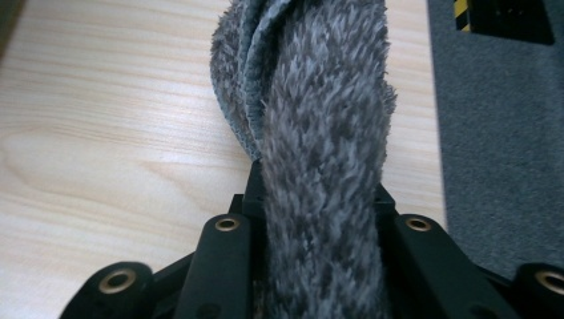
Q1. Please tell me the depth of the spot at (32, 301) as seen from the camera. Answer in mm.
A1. Approximately 113 mm.

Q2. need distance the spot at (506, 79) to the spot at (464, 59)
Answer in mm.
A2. Looks like 147 mm.

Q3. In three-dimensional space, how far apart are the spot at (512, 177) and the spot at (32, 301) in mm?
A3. The distance is about 1040 mm.

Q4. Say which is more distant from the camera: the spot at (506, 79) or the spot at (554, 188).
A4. The spot at (506, 79) is deeper.

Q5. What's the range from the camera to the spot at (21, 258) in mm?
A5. 119 mm.

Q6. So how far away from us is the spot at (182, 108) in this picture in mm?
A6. I'd say 152 mm.

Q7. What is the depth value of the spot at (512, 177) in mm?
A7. It's about 822 mm away.

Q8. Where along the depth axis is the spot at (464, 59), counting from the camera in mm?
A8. 1006 mm from the camera.

